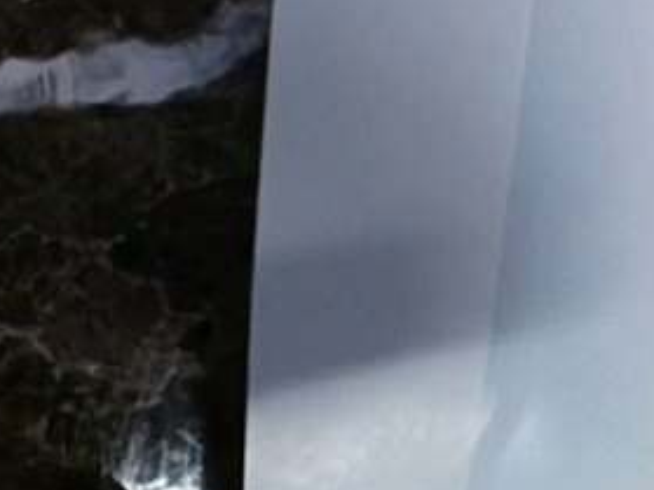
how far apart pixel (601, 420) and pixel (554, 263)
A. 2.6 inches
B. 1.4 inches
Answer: B
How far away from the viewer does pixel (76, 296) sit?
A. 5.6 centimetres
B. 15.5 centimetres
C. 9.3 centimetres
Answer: C
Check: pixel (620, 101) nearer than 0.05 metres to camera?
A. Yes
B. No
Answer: B
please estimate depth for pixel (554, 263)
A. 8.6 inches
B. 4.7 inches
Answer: B
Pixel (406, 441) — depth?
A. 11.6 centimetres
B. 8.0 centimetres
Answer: A
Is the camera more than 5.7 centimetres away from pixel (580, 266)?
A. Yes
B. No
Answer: A
